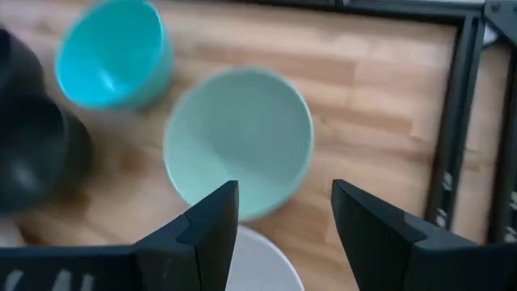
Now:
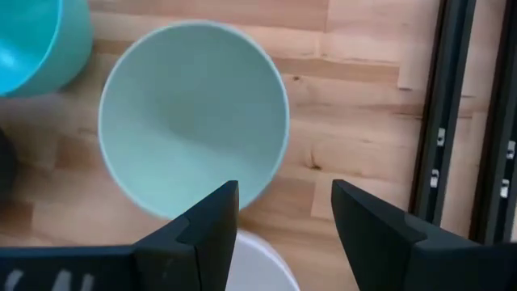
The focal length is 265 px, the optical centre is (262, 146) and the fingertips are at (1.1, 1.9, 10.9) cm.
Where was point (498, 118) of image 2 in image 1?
[503, 172]
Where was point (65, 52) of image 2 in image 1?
[154, 81]
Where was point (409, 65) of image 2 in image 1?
[421, 120]
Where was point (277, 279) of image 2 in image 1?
[285, 278]
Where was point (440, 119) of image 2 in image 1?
[447, 165]
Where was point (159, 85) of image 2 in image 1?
[215, 112]
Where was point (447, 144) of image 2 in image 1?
[453, 189]
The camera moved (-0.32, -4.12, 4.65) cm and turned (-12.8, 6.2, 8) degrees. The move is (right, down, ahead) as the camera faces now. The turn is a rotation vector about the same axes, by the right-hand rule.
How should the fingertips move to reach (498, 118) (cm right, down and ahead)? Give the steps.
Same point in image 1: (503, 172)
Lens distortion: small
Corrected for the turn = (503, 172) rotated by (12.8, -6.2, -8) degrees = (456, 83)
Parallax in x = 456 − 498 = -42 px
Pixels from centre = 456 − 262 = 194 px
Depth = (focal length × move right − pixels from centre × move ahead) / parallax = (265 × (-0.32) − 194 × 4.65) / (-42) = (-84.8 − 902.1) / (-42) = -986.9 / (-42) = 23.5 cm
Right of the camera ≈ 21.1 cm
Down from the camera ≈ -2.5 cm
From the fingertips = (right, down, depth) − fingertips = (21.1, -2.5, 23.5) − (1.1, 1.9, 10.9) = (20.0, -4.4, 12.6) cm
If I closed now, would that point be between the fingertips? no
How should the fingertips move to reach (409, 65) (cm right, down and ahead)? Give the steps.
Same point in image 1: (421, 120)
Lens distortion: small
Corrected for the turn = (421, 120) rotated by (12.8, -6.2, -8) degrees = (383, 41)
Parallax in x = 383 − 409 = -26 px
Pixels from centre = 383 − 262 = 121 px
Depth = (focal length × move right − pixels from centre × move ahead) / parallax = (265 × (-0.32) − 121 × 4.65) / (-26) = (-84.8 − 562.65) / (-26) = -647.45 / (-26) = 24.9 cm
Right of the camera ≈ 14.0 cm
Down from the camera ≈ -7.7 cm
From the fingertips = (right, down, depth) − fingertips = (14.0, -7.7, 24.9) − (1.1, 1.9, 10.9) = (12.9, -9.6, 14.0) cm
If I closed now, would that point be between the fingertips? no
